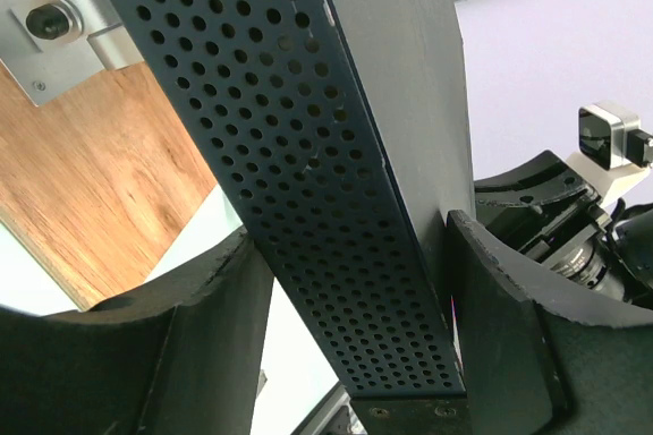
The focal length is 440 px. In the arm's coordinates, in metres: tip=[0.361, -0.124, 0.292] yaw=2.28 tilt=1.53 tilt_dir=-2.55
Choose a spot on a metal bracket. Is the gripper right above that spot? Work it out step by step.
Metal bracket: pixel (62, 20)
Spot straight below the gripper: (361, 219)
Offset right in the image ≈ -0.010 m
Offset up in the image ≈ 0.193 m
Image right, in the arm's axes = (cos(yaw), sin(yaw)) = (cos(2.28), sin(2.28)) = (-0.651, 0.759)
Image up, in the arm's axes = (-sin(yaw), cos(yaw)) = (-0.759, -0.651)
Move = offset right × image right + offset up × image up = -0.010 × (-0.651, 0.759) + 0.193 × (-0.759, -0.651) = (-0.140, -0.133) m
Target = tip + move = (0.361, -0.124) + (-0.140, -0.133) = (0.221, -0.257) m
Length of the move = √((-0.140)² + (-0.133)²) = 0.193 m
Lined up (within 0.02 m)? 0.193 ≥ 0.02, so no
